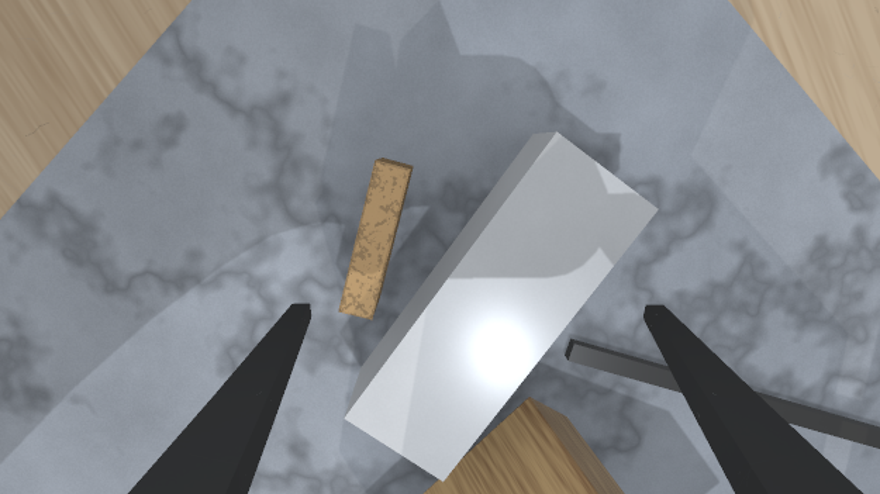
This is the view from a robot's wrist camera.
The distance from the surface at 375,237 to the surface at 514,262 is 0.051 m.
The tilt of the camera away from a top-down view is 11°.
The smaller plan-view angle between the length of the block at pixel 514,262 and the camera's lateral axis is 54°.
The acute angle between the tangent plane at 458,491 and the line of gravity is 37°.
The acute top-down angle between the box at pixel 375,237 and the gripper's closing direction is 75°.
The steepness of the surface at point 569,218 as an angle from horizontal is 0°.
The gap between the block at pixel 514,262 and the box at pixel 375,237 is 0.011 m.
